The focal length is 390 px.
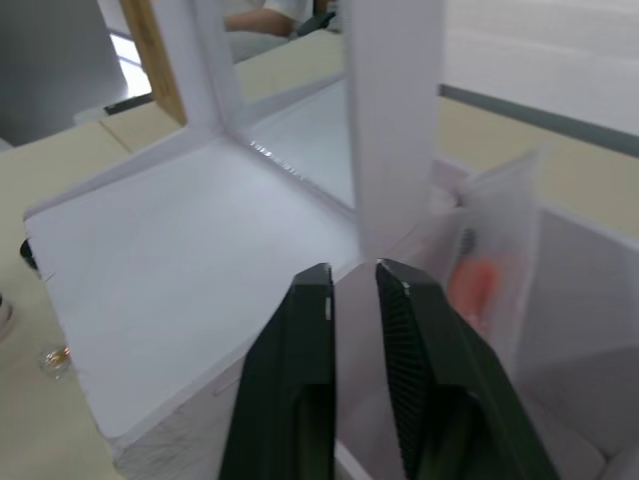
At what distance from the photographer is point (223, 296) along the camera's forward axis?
6.45 inches

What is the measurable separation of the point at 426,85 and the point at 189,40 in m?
0.16

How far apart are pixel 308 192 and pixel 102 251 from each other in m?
0.11

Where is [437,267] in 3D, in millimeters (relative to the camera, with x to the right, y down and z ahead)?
(54, 15, 185)

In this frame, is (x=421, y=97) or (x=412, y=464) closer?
(x=412, y=464)

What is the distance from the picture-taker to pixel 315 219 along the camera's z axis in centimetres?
19.2

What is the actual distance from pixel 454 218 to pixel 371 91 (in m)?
0.09

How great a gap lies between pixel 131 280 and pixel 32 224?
8.8 centimetres

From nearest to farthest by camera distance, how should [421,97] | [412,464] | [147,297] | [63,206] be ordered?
[412,464] → [421,97] → [147,297] → [63,206]

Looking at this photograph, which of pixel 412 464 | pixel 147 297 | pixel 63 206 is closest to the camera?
pixel 412 464

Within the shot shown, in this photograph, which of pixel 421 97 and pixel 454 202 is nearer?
pixel 421 97

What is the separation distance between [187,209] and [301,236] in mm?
71

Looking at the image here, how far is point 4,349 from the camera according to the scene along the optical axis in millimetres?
294

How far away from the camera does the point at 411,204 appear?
0.499 feet

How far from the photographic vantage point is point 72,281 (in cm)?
18.1

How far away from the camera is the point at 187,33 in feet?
0.70

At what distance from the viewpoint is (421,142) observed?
0.446 ft

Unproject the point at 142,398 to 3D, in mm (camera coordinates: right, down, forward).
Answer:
(-62, 56, 133)

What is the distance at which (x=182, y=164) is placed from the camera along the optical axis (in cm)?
25.1

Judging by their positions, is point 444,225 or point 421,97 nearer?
point 421,97

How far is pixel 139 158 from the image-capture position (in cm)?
23.9

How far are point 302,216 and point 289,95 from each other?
108 mm

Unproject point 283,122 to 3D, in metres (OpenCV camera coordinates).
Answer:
(-0.026, -0.074, 0.261)
